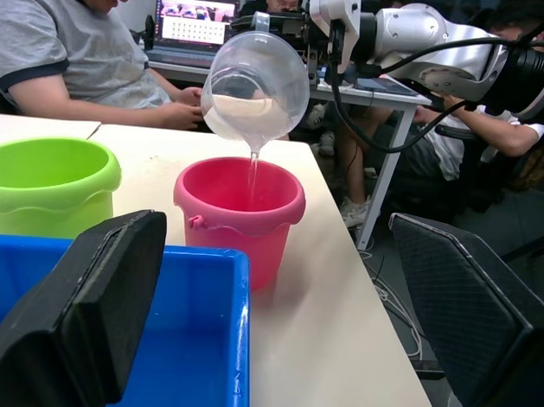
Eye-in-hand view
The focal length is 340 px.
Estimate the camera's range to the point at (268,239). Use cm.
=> 28.8 centimeters, roughly.
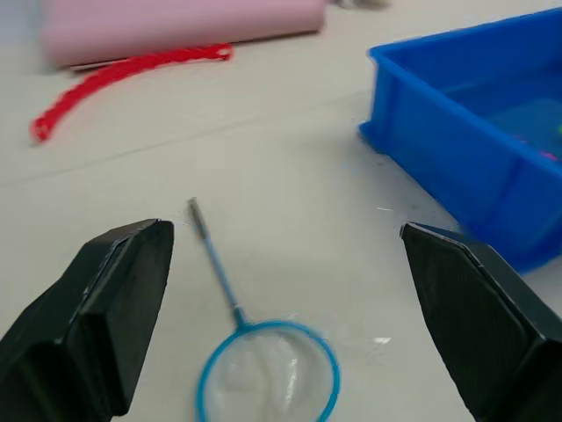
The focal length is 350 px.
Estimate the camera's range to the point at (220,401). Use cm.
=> 17.6 centimeters, roughly.
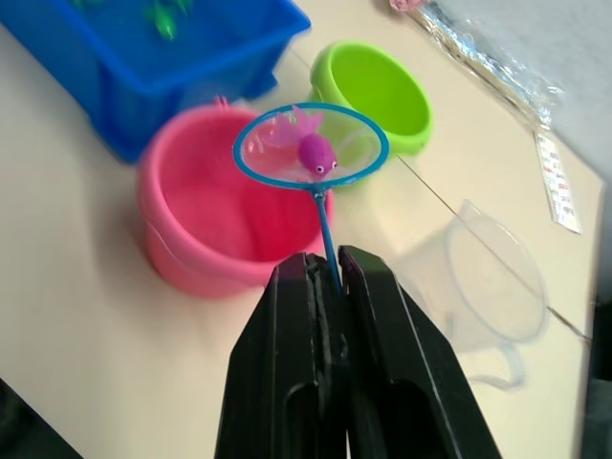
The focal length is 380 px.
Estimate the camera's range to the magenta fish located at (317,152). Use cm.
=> 18.0 centimeters, roughly.
